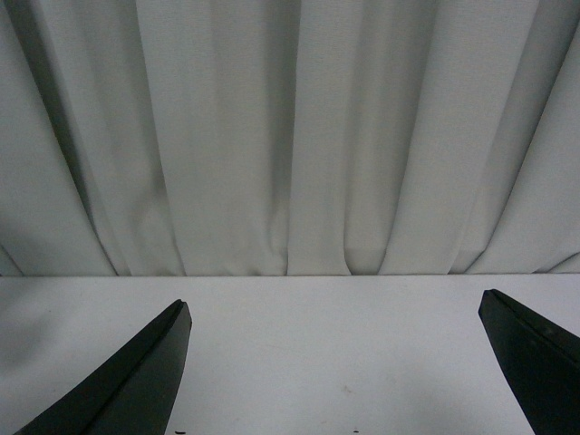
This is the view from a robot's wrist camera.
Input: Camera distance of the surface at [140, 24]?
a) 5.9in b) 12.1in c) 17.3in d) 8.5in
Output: b)
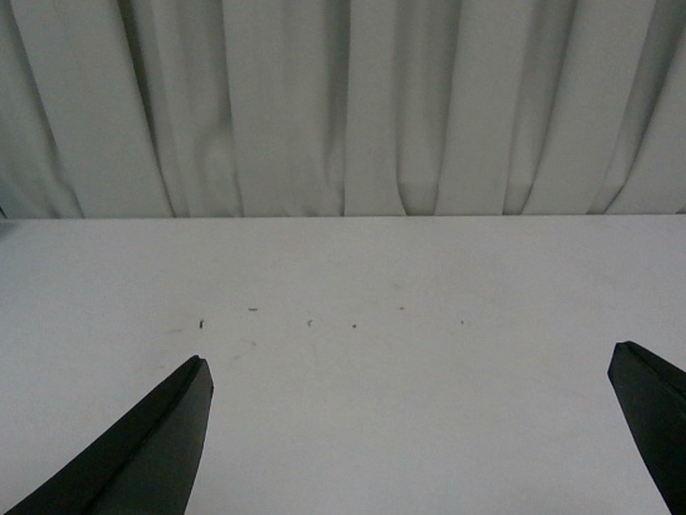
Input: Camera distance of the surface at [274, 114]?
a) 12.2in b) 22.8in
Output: b)
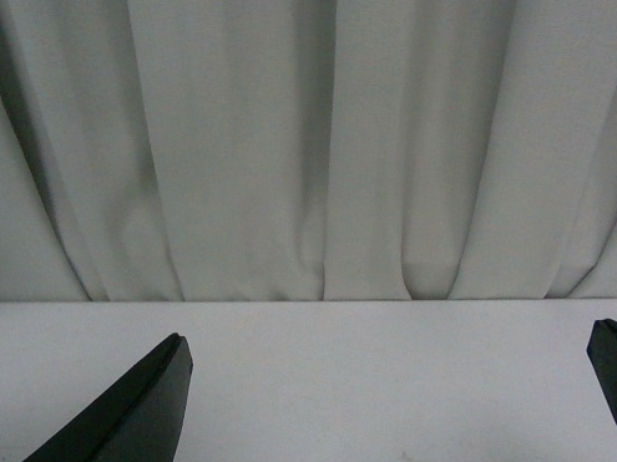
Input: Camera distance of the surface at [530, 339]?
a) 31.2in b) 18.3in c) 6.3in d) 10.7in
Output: b)
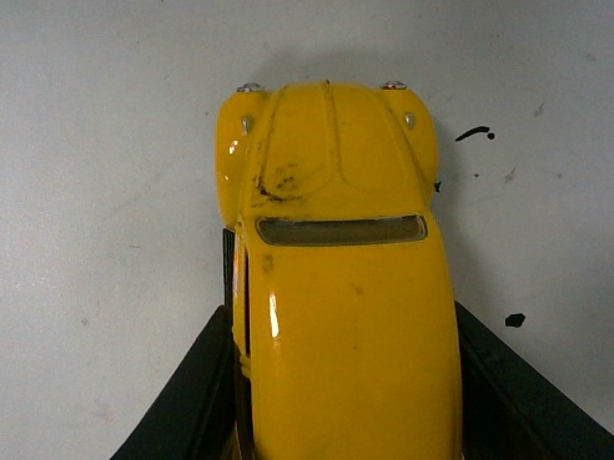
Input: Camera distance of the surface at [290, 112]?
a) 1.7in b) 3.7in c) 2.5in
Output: b)
